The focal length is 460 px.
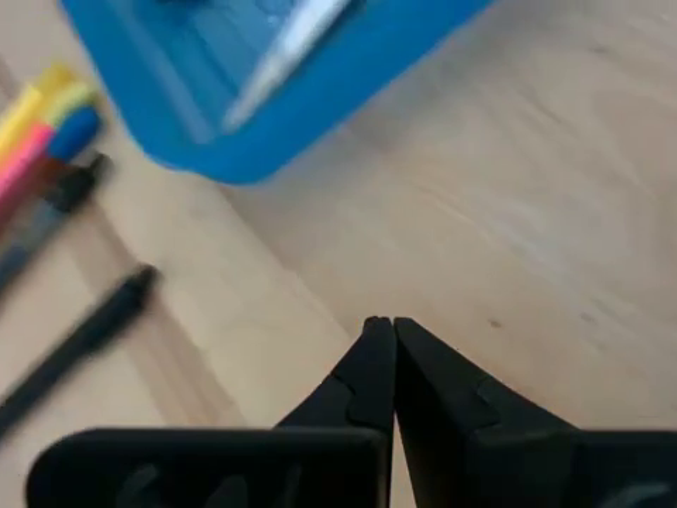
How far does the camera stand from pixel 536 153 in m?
0.138

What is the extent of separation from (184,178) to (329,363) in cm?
9.1

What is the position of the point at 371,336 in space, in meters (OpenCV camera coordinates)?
(0.007, 0.016, 0.092)

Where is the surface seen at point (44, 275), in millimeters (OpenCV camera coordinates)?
(-125, 9, 196)

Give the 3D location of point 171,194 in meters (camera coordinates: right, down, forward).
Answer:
(-0.065, -0.023, 0.180)

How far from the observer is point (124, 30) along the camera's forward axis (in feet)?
0.607

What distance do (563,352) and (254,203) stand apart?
4.41 inches

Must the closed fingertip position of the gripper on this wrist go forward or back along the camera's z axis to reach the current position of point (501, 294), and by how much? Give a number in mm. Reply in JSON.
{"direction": "forward", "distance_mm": 28}

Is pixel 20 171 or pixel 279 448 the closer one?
pixel 279 448

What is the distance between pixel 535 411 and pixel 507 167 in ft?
0.315

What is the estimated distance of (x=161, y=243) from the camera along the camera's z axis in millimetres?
179

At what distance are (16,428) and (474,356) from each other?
18.7cm

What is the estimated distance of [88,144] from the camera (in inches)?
7.78

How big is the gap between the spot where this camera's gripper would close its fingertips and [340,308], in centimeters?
4.5

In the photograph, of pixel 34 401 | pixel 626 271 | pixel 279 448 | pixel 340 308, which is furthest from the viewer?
pixel 34 401

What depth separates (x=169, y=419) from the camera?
169 millimetres

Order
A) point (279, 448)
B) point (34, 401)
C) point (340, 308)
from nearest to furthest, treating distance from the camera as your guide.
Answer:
point (279, 448) < point (340, 308) < point (34, 401)

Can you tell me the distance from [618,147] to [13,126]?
233 millimetres

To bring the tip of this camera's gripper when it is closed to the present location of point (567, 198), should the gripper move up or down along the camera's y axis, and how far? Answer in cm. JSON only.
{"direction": "up", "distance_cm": 3.5}

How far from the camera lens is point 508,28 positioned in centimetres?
14.5

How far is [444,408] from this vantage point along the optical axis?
2.51 inches

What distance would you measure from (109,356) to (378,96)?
14.1cm

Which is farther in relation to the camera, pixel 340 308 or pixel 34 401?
pixel 34 401

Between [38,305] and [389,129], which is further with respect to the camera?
[38,305]

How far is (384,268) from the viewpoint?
14.9cm

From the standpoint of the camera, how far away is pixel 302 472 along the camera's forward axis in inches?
1.38

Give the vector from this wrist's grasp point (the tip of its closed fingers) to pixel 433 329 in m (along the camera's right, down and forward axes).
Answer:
(0.017, 0.005, 0.033)
